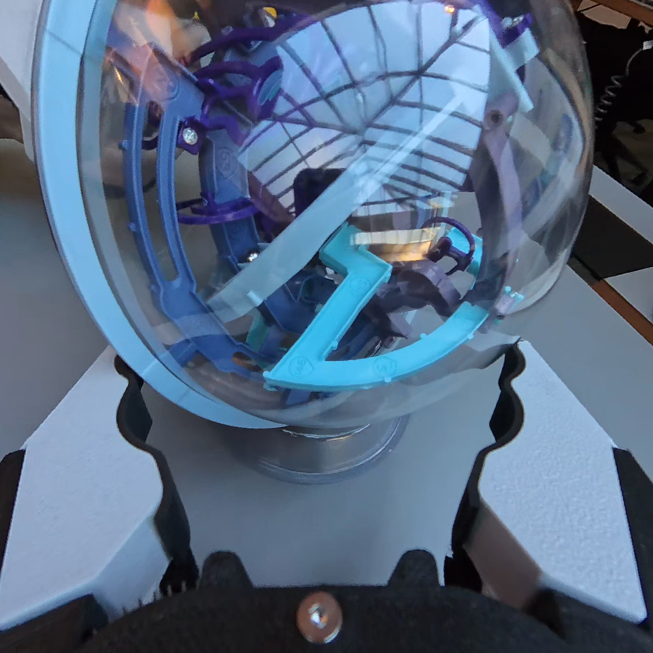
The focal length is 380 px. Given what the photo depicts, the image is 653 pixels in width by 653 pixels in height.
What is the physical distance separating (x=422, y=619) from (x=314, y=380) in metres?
0.05

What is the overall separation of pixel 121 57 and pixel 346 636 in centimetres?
10.9

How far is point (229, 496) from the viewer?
161 mm

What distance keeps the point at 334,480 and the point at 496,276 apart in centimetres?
12.0

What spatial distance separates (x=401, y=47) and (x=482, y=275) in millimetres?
53

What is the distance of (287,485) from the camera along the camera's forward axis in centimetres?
16.8

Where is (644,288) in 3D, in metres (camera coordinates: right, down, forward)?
(0.259, -0.029, 0.313)

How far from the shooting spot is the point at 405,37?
0.273 feet

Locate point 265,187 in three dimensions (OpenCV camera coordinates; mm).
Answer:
(-14, -31, 88)

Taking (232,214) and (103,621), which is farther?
(232,214)

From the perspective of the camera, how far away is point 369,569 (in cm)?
15.1

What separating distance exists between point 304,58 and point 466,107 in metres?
0.04

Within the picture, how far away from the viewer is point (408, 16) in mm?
83

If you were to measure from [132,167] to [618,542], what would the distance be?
117 mm

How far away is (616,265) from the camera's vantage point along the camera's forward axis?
1.069 feet

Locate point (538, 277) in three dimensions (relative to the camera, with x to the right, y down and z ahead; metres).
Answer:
(0.056, -0.012, 0.103)

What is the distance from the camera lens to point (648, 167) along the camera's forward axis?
2.38 m

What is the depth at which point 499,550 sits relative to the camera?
62 mm

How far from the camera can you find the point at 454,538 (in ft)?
0.49

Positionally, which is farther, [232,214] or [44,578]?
[232,214]
